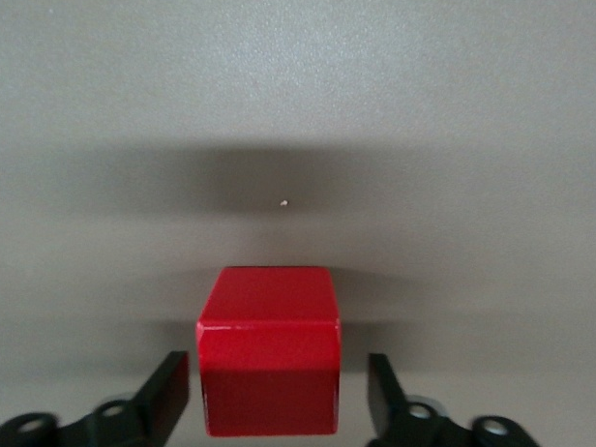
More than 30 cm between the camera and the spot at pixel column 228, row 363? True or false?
false
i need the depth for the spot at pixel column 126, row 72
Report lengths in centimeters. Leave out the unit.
14.5
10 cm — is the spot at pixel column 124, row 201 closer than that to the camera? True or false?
false
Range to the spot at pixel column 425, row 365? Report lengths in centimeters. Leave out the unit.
18.7
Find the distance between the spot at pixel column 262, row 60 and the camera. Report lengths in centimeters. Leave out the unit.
14.6
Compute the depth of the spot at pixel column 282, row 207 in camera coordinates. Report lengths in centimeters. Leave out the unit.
16.2
